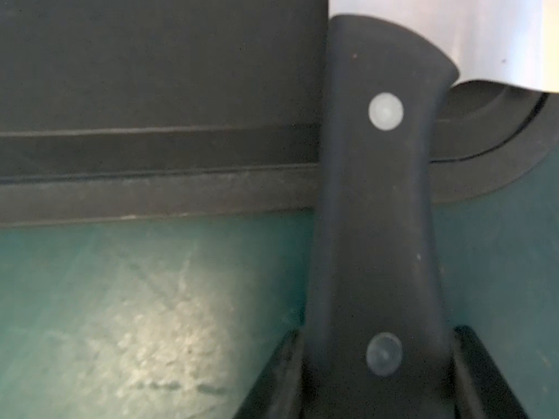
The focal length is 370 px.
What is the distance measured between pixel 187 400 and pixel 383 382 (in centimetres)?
5.4

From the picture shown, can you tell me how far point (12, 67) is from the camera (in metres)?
0.10

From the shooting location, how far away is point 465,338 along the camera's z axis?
0.08 metres

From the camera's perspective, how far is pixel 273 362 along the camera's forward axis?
8.4 centimetres

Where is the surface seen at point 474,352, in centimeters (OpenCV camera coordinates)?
(4.2, 2.8, 7.6)

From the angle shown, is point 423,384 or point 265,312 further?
point 265,312

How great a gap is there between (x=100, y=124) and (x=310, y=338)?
72mm

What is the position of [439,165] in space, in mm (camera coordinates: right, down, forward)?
(45, -11, 97)

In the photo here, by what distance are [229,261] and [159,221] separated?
2.0 centimetres

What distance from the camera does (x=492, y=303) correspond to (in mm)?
99

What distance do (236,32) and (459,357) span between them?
0.298 feet

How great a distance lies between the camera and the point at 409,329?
0.264ft

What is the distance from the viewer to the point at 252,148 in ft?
0.33

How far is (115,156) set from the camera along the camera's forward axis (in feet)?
0.34

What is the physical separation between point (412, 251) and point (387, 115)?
0.099 feet

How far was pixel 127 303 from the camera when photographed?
0.359 feet

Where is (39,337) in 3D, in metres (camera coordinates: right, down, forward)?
(-0.056, 0.028, 0.113)

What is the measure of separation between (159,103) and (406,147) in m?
0.06

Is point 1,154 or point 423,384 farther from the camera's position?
point 1,154

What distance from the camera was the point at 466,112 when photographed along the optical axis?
0.312ft
